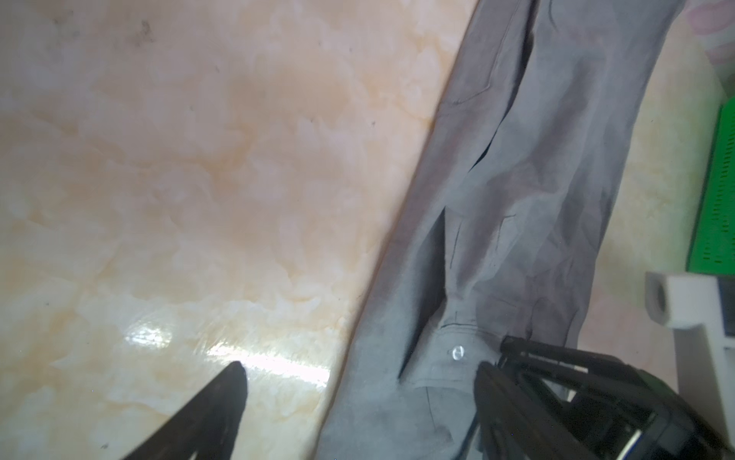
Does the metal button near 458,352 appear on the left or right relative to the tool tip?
right

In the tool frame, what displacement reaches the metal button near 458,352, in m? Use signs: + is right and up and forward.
(0.089, -0.101, 0.093)

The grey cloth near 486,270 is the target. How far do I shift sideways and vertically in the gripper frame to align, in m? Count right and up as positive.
(0.104, -0.031)

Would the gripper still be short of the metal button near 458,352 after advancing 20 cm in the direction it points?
no

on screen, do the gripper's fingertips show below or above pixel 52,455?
above

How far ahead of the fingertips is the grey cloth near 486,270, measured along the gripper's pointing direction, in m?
0.106

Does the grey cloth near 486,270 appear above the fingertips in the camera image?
yes

